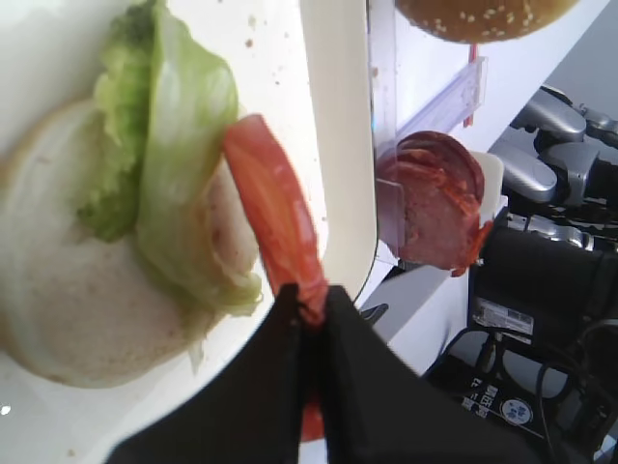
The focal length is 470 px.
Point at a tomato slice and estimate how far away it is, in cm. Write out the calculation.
Pixel: (275, 217)
Edges: (245, 117), (317, 325)
Span in pixels = sqrt((317 - 245)**2 + (325 - 117)**2) = 220 px
Actual span ~ 5.1 cm
Depth = focal length * actual span / span in pixels = 470 * 5.1 / 220 = 10.9 cm
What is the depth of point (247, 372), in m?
0.077
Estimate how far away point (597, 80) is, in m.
1.257
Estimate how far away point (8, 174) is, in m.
0.103
